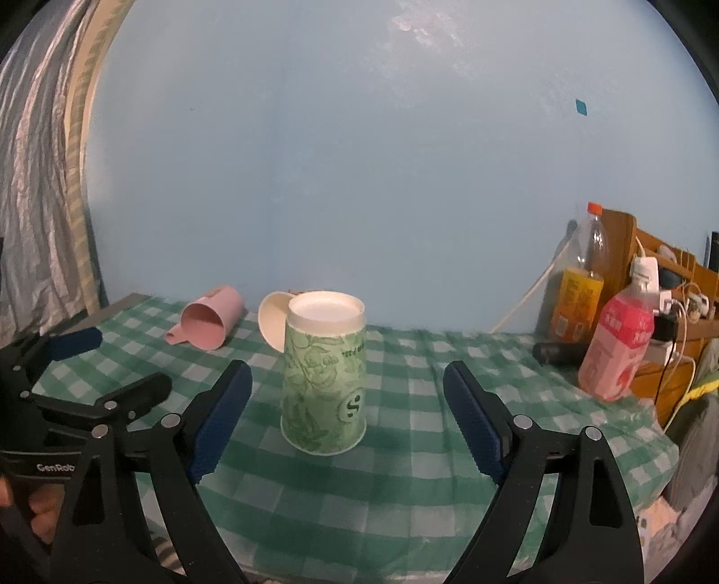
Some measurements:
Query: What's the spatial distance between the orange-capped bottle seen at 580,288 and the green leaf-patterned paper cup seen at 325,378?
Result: ~43.2 cm
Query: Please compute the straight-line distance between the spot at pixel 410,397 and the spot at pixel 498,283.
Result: About 27.0 cm.
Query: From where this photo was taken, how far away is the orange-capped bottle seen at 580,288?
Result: About 33.9 cm from the camera.
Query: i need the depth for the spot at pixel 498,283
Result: The spot at pixel 498,283 sits about 43.5 cm away.
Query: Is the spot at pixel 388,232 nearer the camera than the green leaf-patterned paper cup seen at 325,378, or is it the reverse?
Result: Going with the green leaf-patterned paper cup seen at 325,378.
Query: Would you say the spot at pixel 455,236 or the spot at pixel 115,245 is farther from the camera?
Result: The spot at pixel 115,245, I'd say.
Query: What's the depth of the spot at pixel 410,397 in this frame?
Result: About 30.1 cm.
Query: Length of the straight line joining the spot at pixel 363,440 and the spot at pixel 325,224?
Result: The distance is about 32.1 cm.
